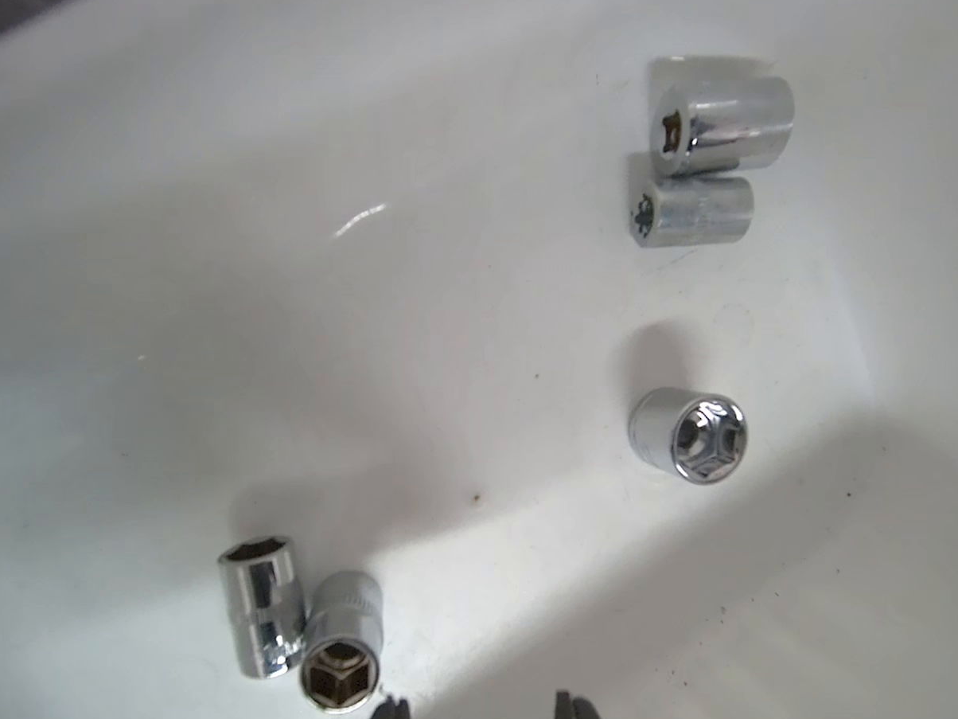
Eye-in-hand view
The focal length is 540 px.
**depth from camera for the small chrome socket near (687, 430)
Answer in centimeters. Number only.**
12

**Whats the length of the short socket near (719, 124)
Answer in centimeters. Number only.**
3

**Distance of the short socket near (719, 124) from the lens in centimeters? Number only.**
11

